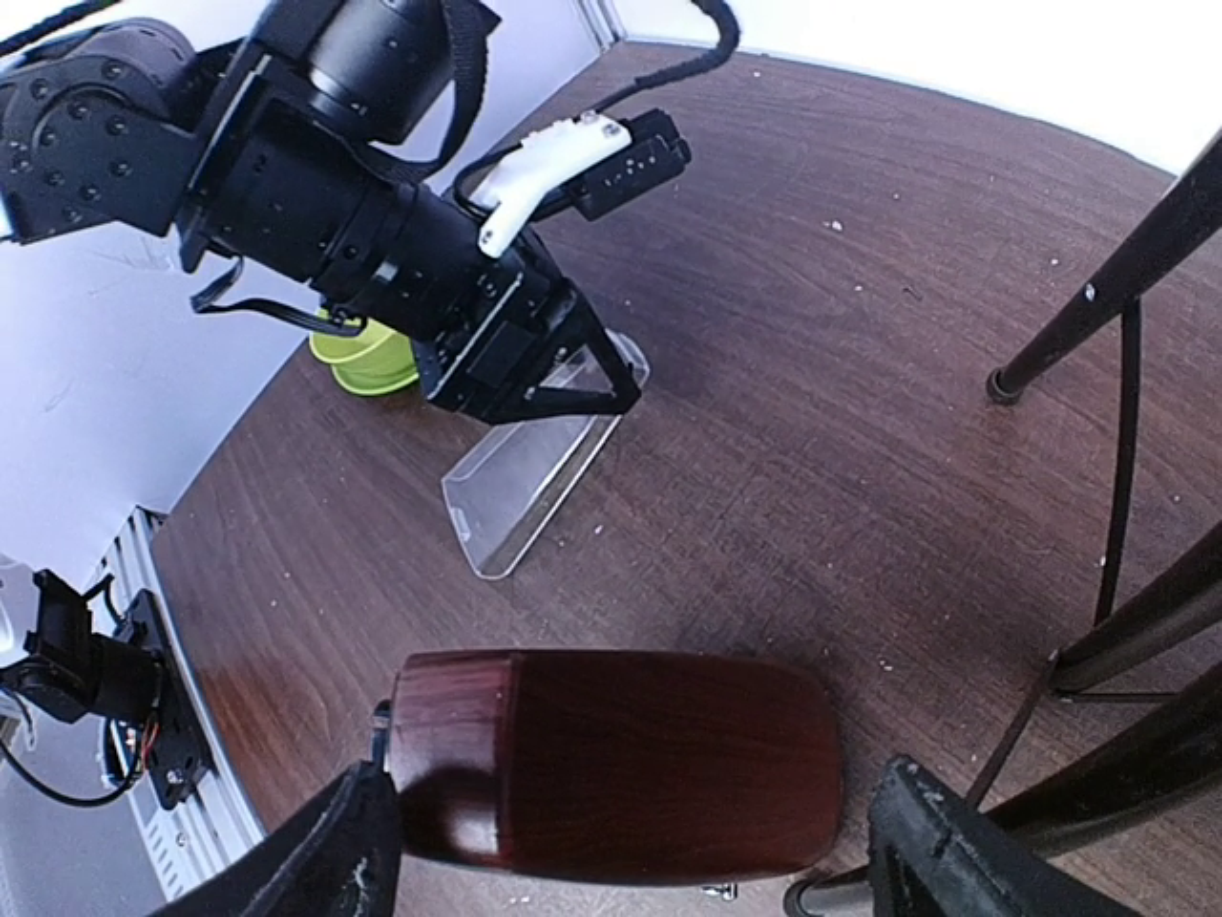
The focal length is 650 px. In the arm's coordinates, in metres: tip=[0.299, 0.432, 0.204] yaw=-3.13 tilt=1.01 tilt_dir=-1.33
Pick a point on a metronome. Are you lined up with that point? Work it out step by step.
Metronome: at (611, 757)
Where the gripper would land, going straight down: (683, 803)
Offset right in the picture: about -0.008 m
Offset up in the picture: about 0.008 m
Picture right, in the arm's axes = (cos(yaw), sin(yaw)) = (cos(-3.13), sin(-3.13)) = (-1.000, -0.012)
Picture up, in the arm's axes = (-sin(yaw), cos(yaw)) = (0.012, -1.000)
Move = offset right * picture right + offset up * picture up = -0.008 * (-1.000, -0.012) + 0.008 * (0.012, -1.000) = (0.008, -0.008) m
Target = tip + move = (0.299, 0.432) + (0.008, -0.008) = (0.307, 0.424) m
Length of the move = sqrt(0.008^2 + (-0.008)^2) = 0.011 m
Lined up (within 0.02 m)? 0.011 < 0.02, so yes
